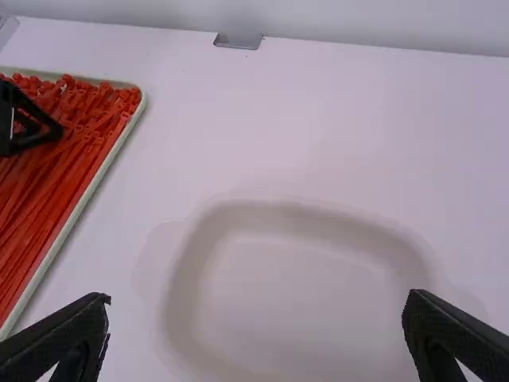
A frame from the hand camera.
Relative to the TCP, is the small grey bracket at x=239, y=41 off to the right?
nope
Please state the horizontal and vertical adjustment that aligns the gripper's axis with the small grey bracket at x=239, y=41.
left: 0.025 meters and up: 0.075 meters
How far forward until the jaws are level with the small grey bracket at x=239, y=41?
~0.411 meters
